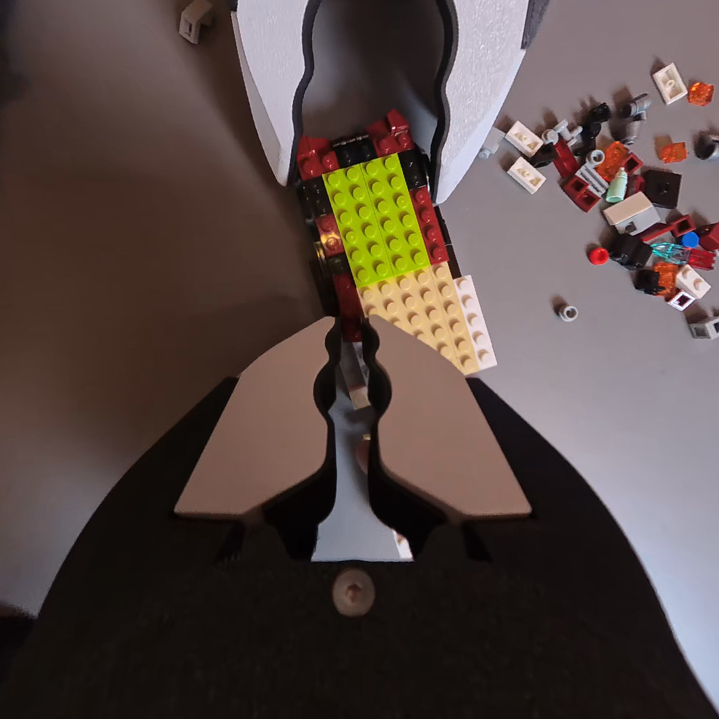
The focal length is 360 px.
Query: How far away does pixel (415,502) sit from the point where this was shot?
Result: ~2.7 in
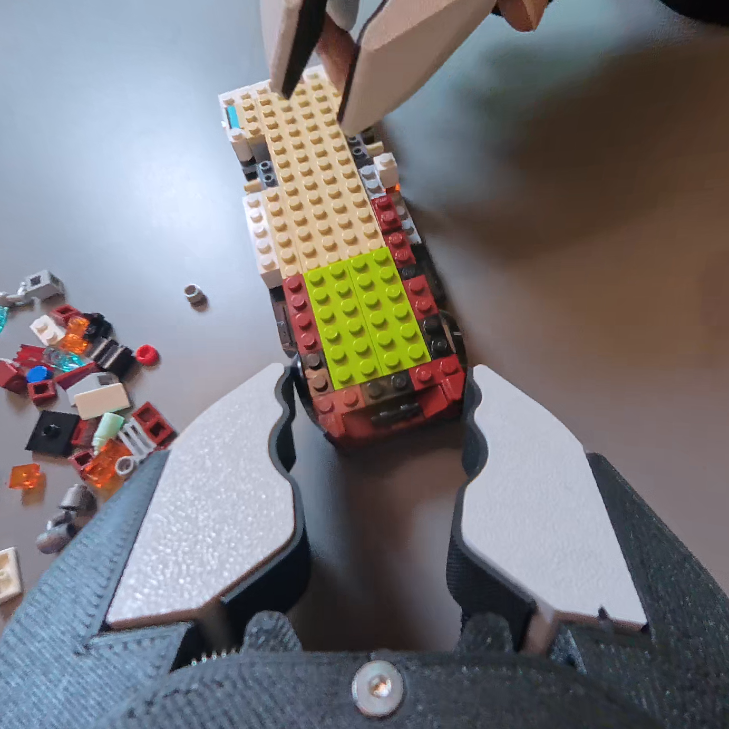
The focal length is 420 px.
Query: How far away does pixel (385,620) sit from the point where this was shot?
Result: ~4.9 in
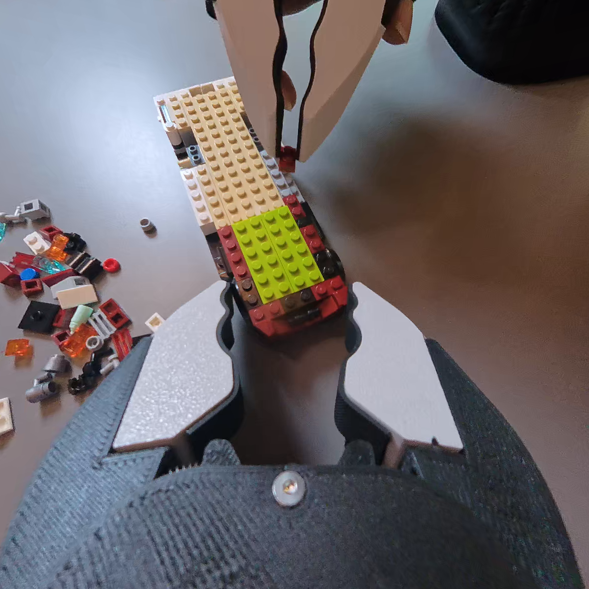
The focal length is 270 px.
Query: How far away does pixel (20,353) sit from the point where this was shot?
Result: ~5.4 in
